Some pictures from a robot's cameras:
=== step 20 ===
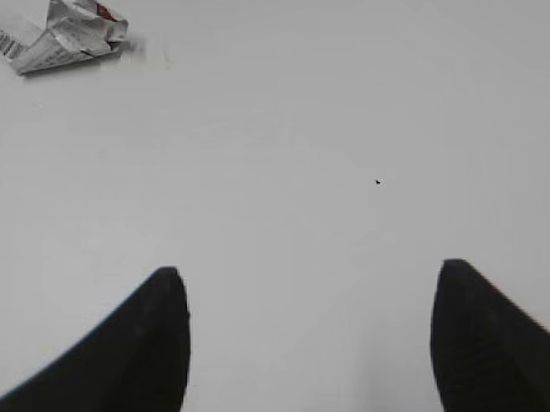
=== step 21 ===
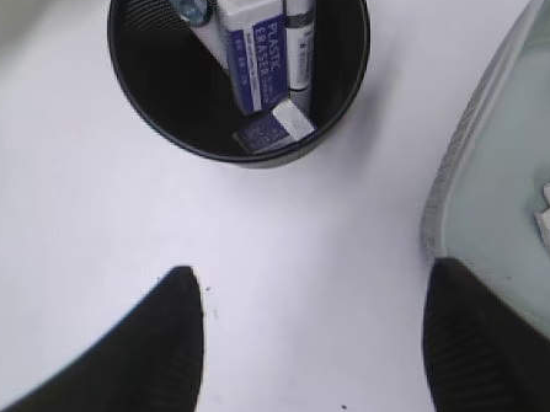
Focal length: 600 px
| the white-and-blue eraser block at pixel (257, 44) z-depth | 20.3 centimeters. |
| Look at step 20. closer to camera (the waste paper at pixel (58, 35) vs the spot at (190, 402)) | The spot at (190, 402). |
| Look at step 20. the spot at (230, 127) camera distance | 37.3 centimeters. |
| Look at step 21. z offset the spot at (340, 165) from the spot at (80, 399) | 20.8 centimeters. |
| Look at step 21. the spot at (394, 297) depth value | 28.7 centimeters. |
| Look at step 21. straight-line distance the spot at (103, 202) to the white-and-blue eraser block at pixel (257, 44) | 12.5 centimeters. |
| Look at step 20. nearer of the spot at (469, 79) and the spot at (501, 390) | The spot at (501, 390). |
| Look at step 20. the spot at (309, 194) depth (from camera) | 35.1 centimeters. |
